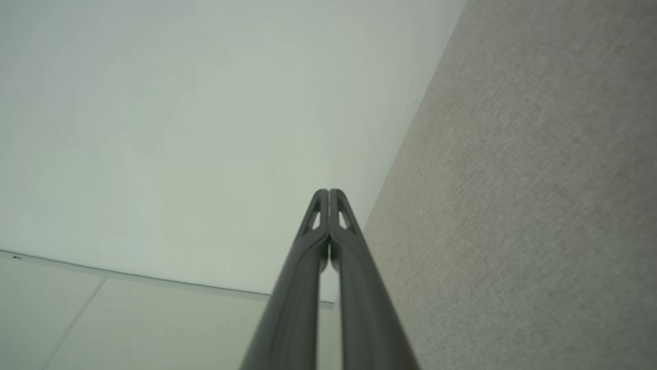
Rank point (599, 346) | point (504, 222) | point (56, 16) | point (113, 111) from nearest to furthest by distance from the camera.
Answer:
point (599, 346) < point (504, 222) < point (56, 16) < point (113, 111)

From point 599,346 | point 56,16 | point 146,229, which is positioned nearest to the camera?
point 599,346

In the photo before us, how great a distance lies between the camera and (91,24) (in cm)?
51.0

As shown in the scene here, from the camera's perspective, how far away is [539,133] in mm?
165

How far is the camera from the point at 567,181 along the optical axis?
142 mm

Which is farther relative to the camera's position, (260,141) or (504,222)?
(260,141)

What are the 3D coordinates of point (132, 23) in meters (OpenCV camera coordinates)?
(-0.412, -0.334, 0.508)

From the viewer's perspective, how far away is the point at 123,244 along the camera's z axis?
90.1 cm

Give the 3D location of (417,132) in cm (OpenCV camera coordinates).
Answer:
(13.1, -7.3, 36.5)

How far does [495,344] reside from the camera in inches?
6.74

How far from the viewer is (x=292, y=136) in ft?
2.113

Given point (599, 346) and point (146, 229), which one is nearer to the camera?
point (599, 346)

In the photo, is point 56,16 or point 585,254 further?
point 56,16

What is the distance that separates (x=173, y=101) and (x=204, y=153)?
5.85 inches

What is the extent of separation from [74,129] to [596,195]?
98.8 cm

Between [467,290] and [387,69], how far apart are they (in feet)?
1.538

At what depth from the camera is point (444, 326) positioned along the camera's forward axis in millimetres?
225

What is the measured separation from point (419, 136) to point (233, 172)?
0.540 m

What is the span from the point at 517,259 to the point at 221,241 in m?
0.832

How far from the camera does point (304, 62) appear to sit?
537mm

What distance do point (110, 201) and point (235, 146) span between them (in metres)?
0.504

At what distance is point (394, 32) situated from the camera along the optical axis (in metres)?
0.492

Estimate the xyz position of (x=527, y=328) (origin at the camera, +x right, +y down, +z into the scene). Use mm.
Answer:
(126, 93, 152)
